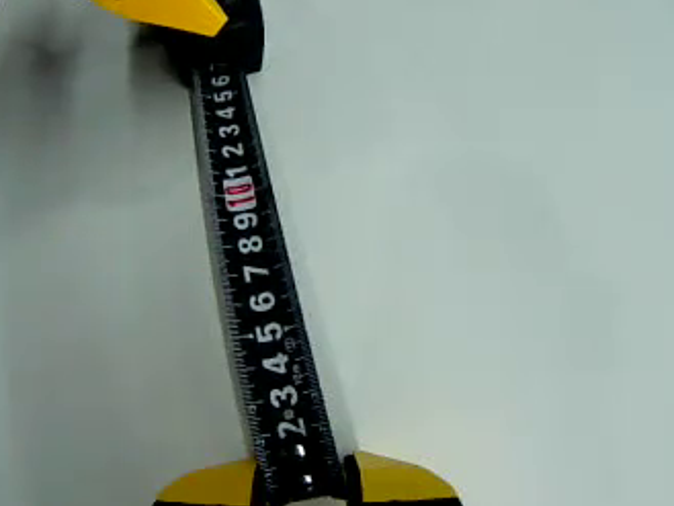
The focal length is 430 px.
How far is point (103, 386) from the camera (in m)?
0.137
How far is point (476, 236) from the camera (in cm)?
15.3
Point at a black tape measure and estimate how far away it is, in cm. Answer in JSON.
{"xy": [277, 388], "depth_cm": 12.0}
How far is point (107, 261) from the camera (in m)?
0.154
